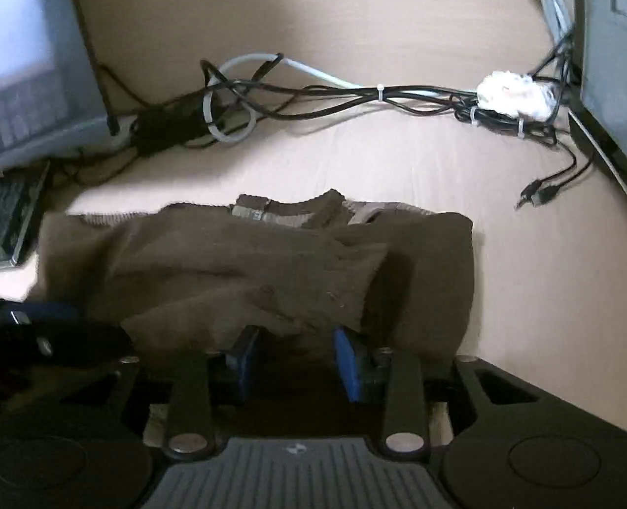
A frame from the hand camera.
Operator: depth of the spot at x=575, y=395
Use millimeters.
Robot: Roughly 133 millimeters
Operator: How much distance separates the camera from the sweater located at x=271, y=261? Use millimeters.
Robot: Roughly 166 millimeters
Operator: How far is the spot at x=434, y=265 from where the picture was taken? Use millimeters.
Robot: Roughly 166 millimeters
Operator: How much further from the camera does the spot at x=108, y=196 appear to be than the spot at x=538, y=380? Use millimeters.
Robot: Roughly 213 millimeters
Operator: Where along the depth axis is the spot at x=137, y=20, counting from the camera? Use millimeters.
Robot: Roughly 347 millimeters
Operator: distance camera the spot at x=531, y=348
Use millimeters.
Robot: Roughly 157 millimeters
